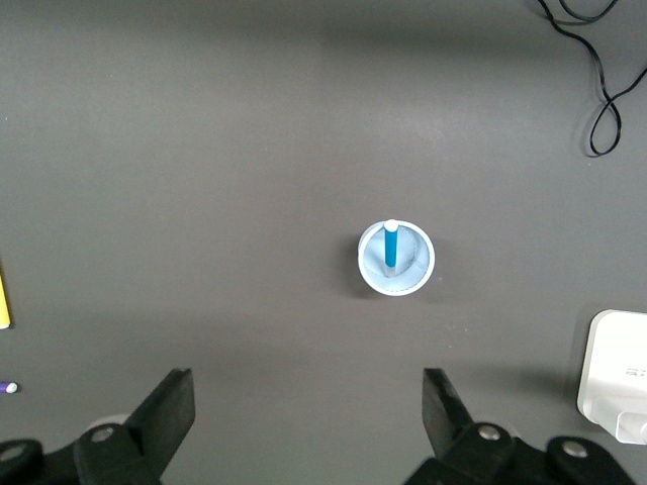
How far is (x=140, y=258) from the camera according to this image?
1.890 feet

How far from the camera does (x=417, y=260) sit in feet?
1.745

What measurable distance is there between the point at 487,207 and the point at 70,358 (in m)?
0.665

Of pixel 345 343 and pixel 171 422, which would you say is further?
pixel 345 343

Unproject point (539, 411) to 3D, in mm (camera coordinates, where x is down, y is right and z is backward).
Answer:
(253, 321, -584)

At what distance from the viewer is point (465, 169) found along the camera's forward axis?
0.545 meters

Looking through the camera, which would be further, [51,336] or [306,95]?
[51,336]

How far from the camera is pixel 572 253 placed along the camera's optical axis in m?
0.553

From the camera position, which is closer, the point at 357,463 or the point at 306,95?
the point at 306,95

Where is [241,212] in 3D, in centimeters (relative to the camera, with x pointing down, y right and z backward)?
(-4.5, -12.2, -56.3)

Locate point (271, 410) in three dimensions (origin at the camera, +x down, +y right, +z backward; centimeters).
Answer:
(25.6, -8.4, -59.7)

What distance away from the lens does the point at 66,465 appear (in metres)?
0.102

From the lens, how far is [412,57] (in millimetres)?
530

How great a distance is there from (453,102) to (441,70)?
1.83 inches

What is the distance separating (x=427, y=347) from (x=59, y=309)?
558 millimetres

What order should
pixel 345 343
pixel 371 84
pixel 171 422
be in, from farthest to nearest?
pixel 345 343 > pixel 371 84 > pixel 171 422

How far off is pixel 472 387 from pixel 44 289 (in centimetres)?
66.1

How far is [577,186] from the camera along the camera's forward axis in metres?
0.542

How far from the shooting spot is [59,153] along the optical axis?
56.2 cm

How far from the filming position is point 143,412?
0.390 ft

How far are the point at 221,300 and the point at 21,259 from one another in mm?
309

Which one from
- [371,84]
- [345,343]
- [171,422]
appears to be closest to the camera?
[171,422]

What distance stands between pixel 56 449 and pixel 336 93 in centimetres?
69.8
